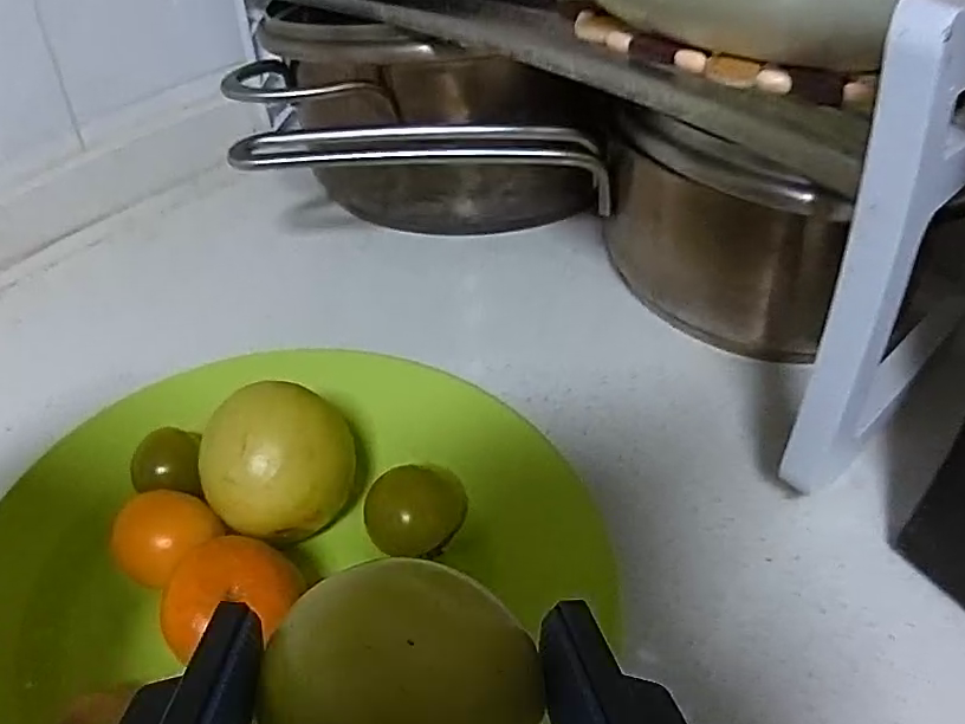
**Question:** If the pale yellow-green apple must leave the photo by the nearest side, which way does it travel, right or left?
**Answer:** Left

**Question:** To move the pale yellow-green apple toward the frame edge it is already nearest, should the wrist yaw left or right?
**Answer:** Right

